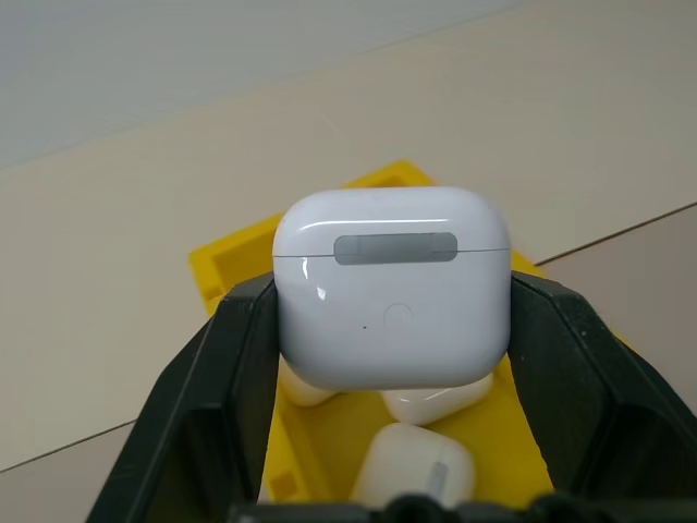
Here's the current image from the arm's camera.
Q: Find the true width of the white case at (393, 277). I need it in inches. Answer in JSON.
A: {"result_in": 1.9}
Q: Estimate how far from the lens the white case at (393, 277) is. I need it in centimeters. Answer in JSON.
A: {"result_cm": 8.5}
